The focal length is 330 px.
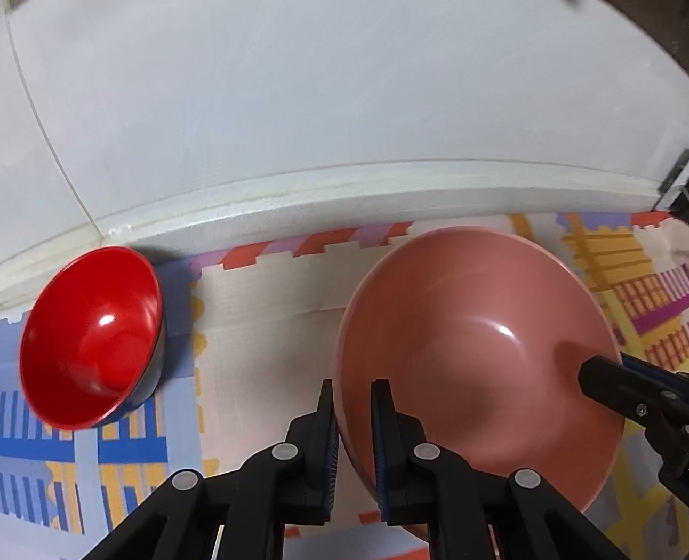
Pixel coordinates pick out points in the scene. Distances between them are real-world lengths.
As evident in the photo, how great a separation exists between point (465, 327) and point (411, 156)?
0.485 feet

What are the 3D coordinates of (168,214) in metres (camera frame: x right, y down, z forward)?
(-0.130, -0.051, 0.216)

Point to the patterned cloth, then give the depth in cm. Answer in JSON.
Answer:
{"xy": [263, 305], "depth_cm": 22.0}

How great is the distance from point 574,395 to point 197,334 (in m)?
0.227

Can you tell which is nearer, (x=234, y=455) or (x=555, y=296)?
(x=555, y=296)

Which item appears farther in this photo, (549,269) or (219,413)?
(219,413)

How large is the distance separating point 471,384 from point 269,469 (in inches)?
4.06

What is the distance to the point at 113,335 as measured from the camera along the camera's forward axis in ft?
0.616

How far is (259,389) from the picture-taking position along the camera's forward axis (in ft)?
0.629

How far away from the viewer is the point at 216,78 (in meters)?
0.151

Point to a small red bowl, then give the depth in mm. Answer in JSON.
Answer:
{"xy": [91, 338], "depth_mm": 181}

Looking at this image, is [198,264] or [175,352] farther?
[198,264]

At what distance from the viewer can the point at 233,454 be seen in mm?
168

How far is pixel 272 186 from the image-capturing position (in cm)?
22.6

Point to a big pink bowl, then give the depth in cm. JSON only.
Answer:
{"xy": [477, 338], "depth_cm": 14.3}

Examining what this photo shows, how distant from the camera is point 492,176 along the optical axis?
0.848 feet

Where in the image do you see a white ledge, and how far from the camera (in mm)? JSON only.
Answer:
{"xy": [359, 183], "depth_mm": 240}

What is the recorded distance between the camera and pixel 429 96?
193 millimetres

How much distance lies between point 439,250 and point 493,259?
0.091 feet

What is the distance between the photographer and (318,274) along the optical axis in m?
0.233

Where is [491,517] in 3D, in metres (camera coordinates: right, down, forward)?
(0.034, 0.054, 0.055)
